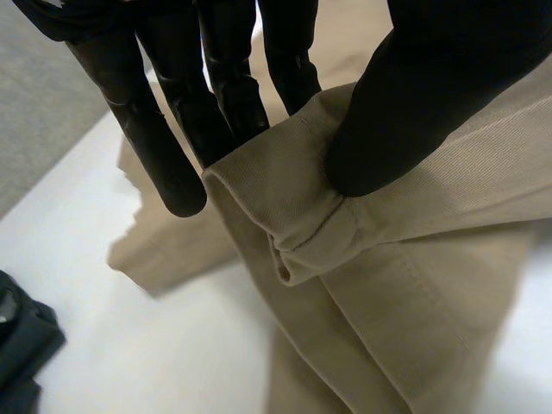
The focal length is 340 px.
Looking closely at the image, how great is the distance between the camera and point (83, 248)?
1.203 ft

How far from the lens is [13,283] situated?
377 mm

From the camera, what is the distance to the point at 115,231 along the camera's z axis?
35.5 cm

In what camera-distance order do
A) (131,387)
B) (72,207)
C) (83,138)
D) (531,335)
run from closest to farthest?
1. (531,335)
2. (131,387)
3. (72,207)
4. (83,138)

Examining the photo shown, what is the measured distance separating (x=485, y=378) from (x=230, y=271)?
0.160m

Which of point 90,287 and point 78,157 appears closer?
point 90,287

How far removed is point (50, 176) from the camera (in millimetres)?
592

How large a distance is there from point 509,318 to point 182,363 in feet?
0.616

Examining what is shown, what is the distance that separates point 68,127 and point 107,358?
51.3 centimetres

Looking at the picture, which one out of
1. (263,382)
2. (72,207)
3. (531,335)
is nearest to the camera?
(531,335)

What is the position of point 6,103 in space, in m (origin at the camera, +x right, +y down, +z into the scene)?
(-0.439, -0.172, 0.546)

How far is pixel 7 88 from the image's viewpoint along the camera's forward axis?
54.1cm

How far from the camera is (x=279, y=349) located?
19.5 centimetres

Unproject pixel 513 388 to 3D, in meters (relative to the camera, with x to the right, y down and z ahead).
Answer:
(0.105, 0.079, 0.148)

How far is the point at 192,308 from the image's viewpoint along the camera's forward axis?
0.785 feet

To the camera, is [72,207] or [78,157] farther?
[78,157]

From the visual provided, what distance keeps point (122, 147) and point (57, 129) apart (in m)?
0.219

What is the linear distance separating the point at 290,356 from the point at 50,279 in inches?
11.97

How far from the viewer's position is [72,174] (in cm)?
53.5

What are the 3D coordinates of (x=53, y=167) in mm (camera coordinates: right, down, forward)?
(-408, -77, 612)

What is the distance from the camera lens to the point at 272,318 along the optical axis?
0.208 m

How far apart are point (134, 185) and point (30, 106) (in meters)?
0.338

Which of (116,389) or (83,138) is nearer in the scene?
(116,389)
